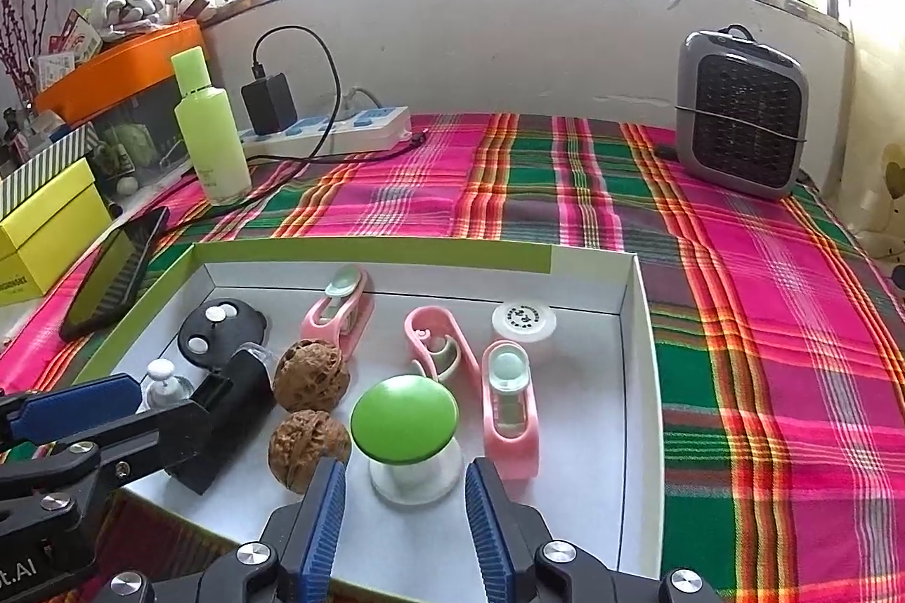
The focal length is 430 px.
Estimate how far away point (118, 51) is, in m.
0.348
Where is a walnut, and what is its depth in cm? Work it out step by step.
Pixel: (304, 438)
Opposite edges: (272, 471), (340, 423)
Size in pixels = √((340 - 272)² + (471 - 423)²) = 83 px
Actual size ≈ 2.9 cm
Depth = focal length · actual size / size in pixels = 430 · 2.9 / 83 = 15.0 cm
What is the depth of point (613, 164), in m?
0.306
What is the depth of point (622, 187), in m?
0.275
